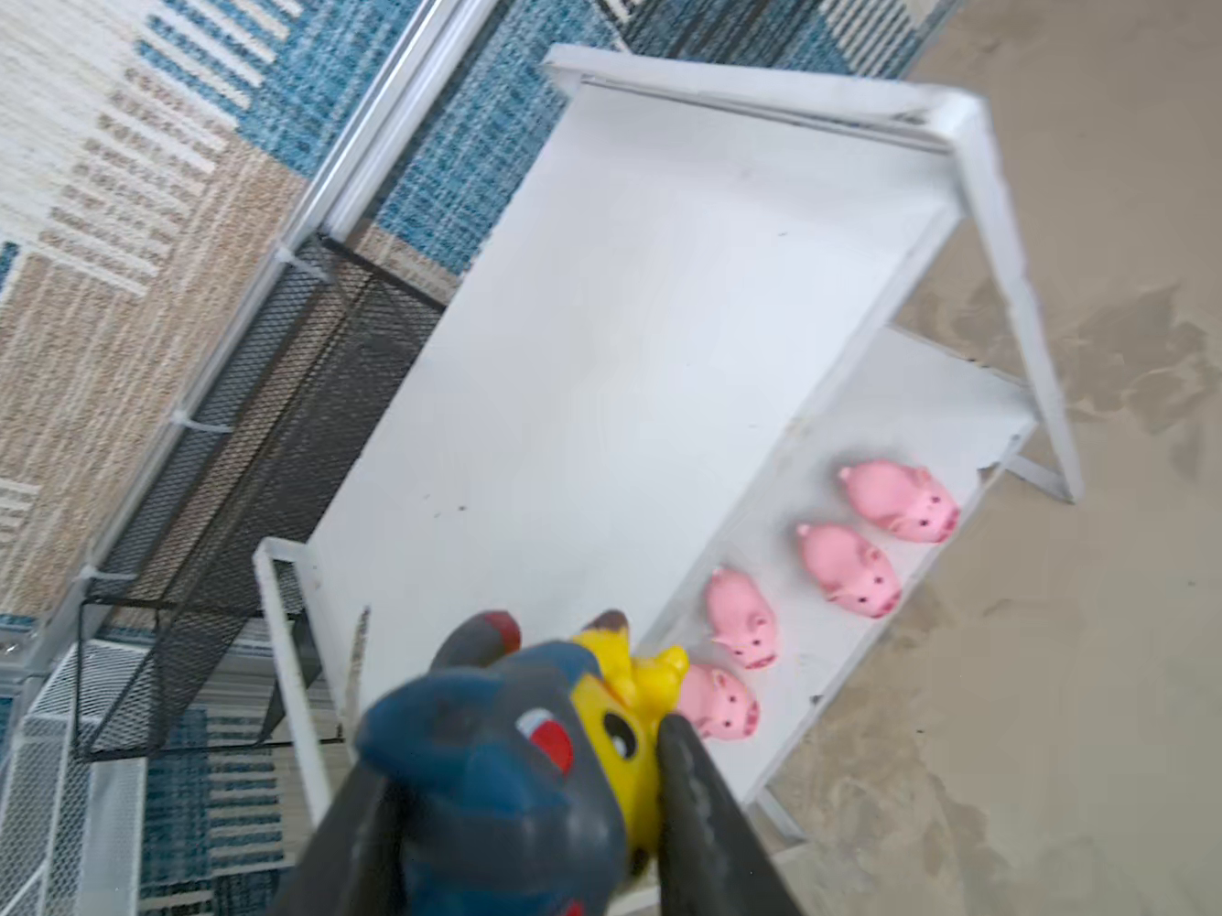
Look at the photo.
The pig at (851, 569) measures 30 mm across.
